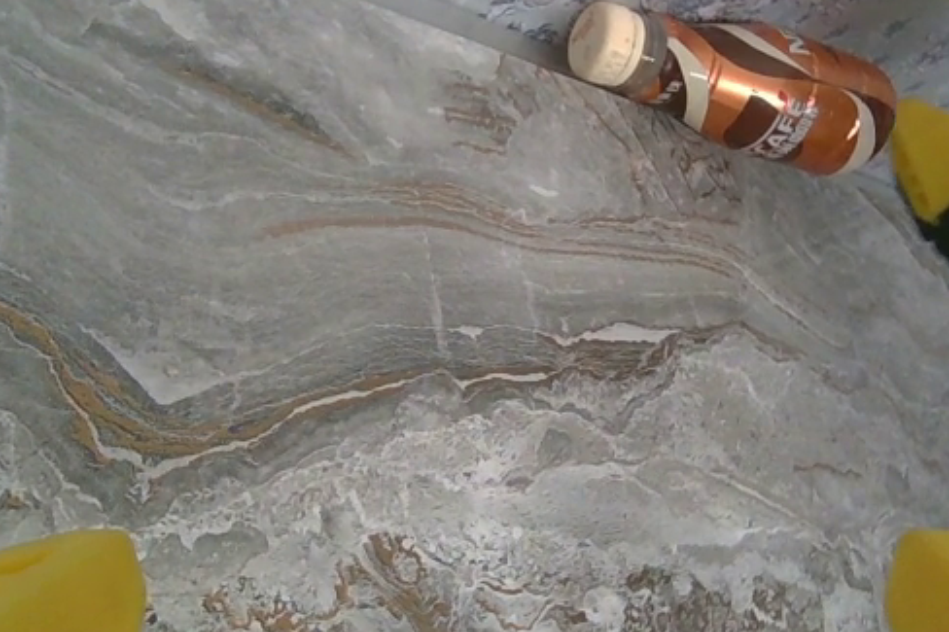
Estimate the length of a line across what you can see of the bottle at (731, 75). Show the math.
Actual size ≈ 5.2 cm
Edge pixels: (713, 138), (748, 23)
Size in pixels = √((748 − 713)² + (138 − 23)²) = 120 px
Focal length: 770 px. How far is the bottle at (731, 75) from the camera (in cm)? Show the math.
Distance = focal length × actual size ÷ size in pixels = 770 × 5.2 ÷ 120 = 33.4 cm
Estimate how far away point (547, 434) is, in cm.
22.7
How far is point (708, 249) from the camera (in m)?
0.335
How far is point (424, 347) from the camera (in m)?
0.206
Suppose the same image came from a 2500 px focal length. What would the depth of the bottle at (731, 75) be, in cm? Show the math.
Distance = focal length × actual size ÷ size in pixels = 2500 × 5.2 ÷ 120 = 108.3 cm
